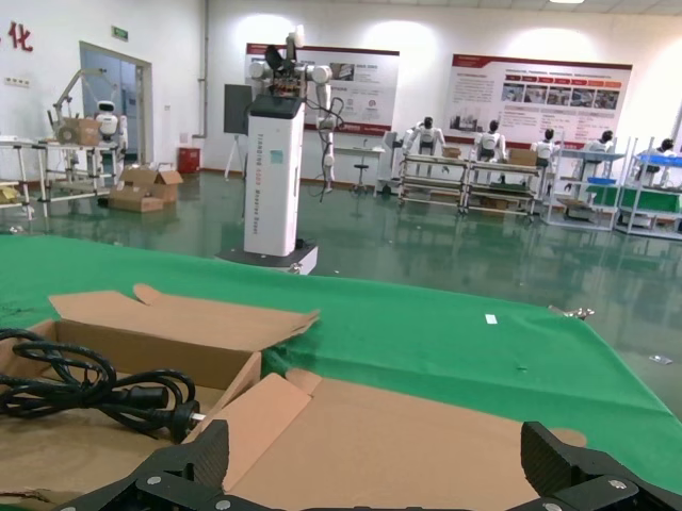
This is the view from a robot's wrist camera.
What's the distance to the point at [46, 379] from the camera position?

0.438 m

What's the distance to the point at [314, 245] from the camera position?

3.008 m

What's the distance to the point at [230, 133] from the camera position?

6.733 m

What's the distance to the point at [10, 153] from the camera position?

4.470 m

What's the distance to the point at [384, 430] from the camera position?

0.405 m

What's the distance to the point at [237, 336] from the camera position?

0.505 m

